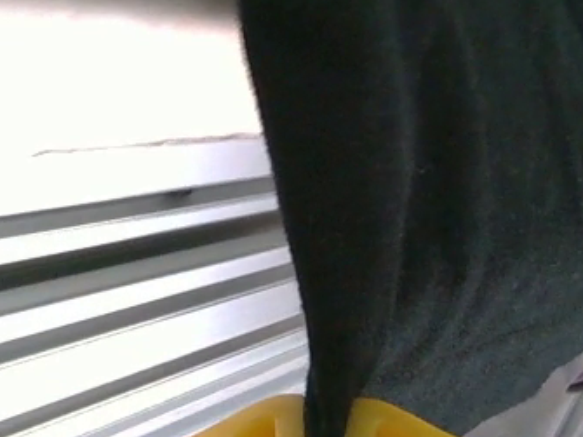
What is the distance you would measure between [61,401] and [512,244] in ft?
0.480

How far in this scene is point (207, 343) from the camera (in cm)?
25.7

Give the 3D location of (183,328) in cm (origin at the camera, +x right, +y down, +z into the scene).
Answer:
(-3.7, 3.8, 24.2)

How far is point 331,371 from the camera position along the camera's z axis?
0.089 m

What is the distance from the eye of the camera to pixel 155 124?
19.0 centimetres

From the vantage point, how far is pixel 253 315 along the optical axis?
0.875 feet

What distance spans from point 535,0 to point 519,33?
0.052ft

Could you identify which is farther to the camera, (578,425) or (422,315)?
(578,425)

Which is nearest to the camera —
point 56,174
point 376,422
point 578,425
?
point 376,422

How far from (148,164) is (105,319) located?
0.174ft

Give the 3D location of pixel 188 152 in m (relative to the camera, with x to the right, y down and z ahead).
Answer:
(-0.030, -0.020, 0.203)

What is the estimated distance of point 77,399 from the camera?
8.88 inches

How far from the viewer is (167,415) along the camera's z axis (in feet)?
0.858

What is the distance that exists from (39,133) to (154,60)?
3.5cm

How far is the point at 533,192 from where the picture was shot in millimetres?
176

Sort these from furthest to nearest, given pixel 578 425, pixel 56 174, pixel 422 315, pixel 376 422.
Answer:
pixel 578 425 → pixel 56 174 → pixel 422 315 → pixel 376 422

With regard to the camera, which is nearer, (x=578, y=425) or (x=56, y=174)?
(x=56, y=174)

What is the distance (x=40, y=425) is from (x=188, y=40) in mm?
129

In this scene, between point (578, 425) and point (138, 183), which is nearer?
point (138, 183)

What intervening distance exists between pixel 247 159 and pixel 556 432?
77.5 centimetres

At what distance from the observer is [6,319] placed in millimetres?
187

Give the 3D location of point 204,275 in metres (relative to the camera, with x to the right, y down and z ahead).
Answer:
(-0.029, 0.019, 0.235)

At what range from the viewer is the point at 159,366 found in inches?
9.63
